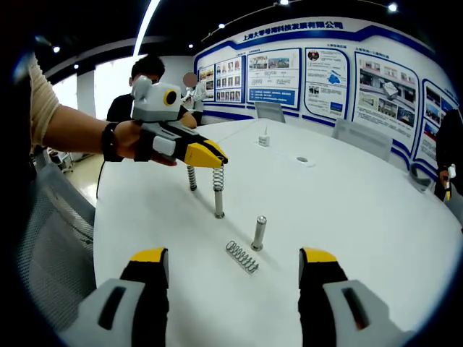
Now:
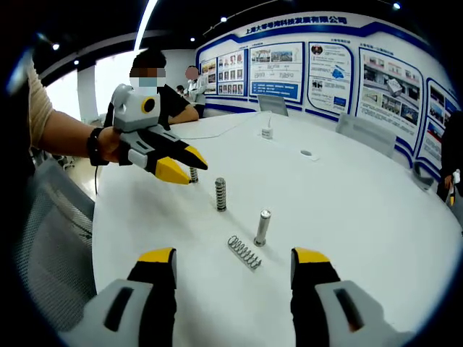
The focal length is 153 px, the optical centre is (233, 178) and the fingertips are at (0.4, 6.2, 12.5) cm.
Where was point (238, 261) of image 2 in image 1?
[236, 265]
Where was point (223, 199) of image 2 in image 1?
[221, 206]
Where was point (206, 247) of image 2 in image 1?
[204, 252]
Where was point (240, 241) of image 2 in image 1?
[238, 246]
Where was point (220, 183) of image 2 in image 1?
[218, 191]
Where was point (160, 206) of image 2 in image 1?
[159, 212]
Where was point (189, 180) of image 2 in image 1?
[189, 187]
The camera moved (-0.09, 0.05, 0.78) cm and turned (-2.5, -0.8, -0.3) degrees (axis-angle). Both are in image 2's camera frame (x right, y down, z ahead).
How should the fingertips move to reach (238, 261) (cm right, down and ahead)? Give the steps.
Same point in image 1: (236, 265)
Lens distortion: too large to triangulate
Estimated depth ≈ 16.9 cm
Right of the camera ≈ 0.6 cm
Down from the camera ≈ 10.2 cm
From the fingertips = (right, down, depth) − fingertips = (0.6, 10.2, 16.9) − (0.4, 6.2, 12.5) = (0.2, 4.0, 4.4) cm
Is that point where the fingertips would close? no
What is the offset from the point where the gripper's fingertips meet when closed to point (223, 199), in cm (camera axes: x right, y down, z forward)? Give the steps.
Same point in image 1: (221, 206)
Lens distortion: small
Without the rotation = (221, 206) rotated by (2.5, 0.8, 0.3) degrees = (223, 199)
Parallax in x = 223 − 223 = 0 px, too small to triangulate
Estimated depth ≈ 23.3 cm
Right of the camera = (x − centre x) × depth ÷ focal length = (223 − 233) × 23.3 ÷ 153 = -1.5 cm
Down from the camera = (y − centre y) × depth ÷ focal length = (199 − 178) × 23.3 ÷ 153 = 3.2 cm
From the fingertips = (right, down, depth) − fingertips = (-1.5, 3.2, 23.3) − (0.4, 6.2, 12.5) = (-1.9, -3.0, 10.8) cm
Is that point where the fingertips would close? no
